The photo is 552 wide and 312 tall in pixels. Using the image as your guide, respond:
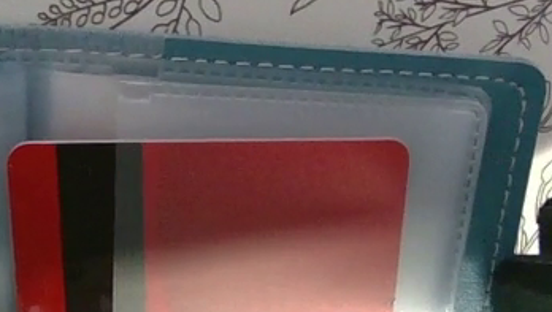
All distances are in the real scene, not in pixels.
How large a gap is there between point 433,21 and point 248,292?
54mm

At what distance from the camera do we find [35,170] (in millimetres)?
90

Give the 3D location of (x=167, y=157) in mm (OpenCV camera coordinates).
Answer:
(-15, 0, 94)

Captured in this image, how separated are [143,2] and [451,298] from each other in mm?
69

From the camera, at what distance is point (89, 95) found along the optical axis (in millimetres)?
93

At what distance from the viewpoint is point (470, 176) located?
0.363 feet

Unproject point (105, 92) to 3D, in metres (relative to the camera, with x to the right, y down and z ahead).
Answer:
(-0.023, -0.009, 0.094)

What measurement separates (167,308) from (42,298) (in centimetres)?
1.7

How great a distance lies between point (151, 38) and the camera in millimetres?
99

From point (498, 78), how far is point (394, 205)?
32 mm

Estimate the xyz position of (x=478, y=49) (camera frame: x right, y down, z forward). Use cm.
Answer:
(3.6, -1.9, 12.1)

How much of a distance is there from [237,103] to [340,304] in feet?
0.12

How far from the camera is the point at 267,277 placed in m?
0.10

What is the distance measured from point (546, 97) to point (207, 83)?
0.07 m

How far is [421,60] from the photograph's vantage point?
115 mm

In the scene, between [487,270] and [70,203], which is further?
[487,270]

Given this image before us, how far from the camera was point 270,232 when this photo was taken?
101mm

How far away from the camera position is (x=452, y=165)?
109 mm

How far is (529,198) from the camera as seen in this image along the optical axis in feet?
0.45

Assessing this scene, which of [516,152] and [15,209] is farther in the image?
[516,152]
